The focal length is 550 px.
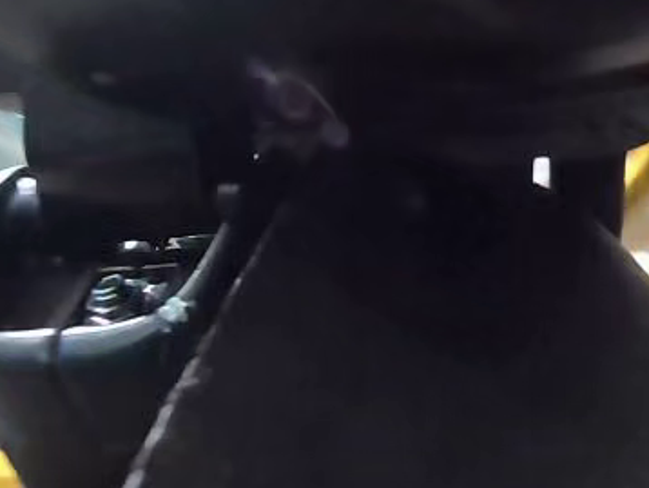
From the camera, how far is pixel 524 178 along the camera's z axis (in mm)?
72

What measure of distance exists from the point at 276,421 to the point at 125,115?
1.55 inches

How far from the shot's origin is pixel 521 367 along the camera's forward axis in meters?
0.058

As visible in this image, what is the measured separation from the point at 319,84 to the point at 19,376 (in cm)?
4.2

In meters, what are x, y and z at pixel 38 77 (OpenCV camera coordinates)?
(-0.032, -0.019, 0.068)

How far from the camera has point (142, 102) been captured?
2.60 inches

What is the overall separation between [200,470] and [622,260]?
5.8cm

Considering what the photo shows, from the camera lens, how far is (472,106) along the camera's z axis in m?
0.059

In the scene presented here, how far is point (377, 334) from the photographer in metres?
0.058

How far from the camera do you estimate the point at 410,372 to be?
56mm

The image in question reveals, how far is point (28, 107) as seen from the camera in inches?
2.74

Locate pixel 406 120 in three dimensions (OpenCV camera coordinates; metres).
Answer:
(0.009, -0.014, 0.062)

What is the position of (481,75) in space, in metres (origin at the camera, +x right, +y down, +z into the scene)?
(0.017, -0.018, 0.056)

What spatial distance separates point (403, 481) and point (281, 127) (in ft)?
0.133

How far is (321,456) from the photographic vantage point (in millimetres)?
51

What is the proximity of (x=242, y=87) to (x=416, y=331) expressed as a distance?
0.107 ft

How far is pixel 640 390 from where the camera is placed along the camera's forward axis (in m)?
0.058

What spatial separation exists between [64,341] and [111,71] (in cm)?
2.9
